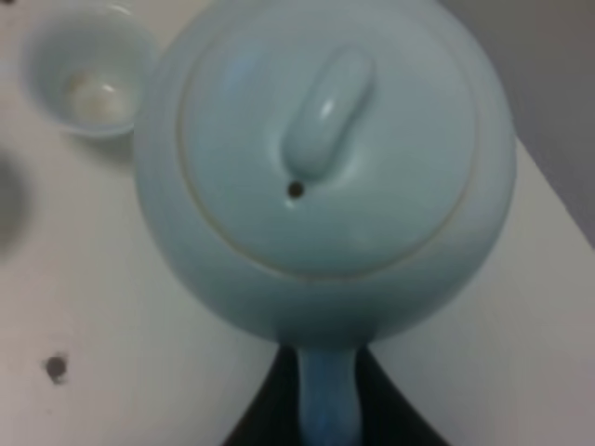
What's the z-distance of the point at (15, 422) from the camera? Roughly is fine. 22 centimetres
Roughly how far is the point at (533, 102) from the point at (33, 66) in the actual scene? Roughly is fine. 30 centimetres
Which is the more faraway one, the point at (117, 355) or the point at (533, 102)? the point at (533, 102)
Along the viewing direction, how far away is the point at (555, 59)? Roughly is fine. 35 centimetres
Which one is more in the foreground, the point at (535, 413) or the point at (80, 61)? the point at (80, 61)
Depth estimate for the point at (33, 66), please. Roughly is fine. 21 centimetres
